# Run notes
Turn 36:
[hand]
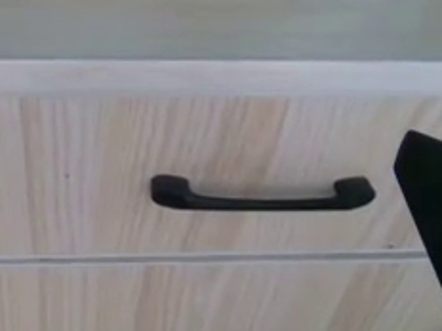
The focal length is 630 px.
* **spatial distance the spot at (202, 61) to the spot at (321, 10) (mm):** 92
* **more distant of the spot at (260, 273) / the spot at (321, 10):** spot at (260, 273)
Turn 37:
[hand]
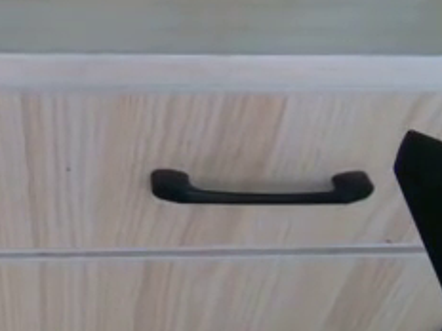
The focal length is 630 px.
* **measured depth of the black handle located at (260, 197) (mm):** 366
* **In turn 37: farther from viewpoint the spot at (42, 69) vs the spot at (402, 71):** spot at (402, 71)
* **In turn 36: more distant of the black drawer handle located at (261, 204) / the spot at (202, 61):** black drawer handle located at (261, 204)
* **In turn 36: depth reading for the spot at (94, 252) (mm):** 394
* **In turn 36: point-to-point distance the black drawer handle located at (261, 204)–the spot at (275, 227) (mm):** 48
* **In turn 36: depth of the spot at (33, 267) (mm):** 394
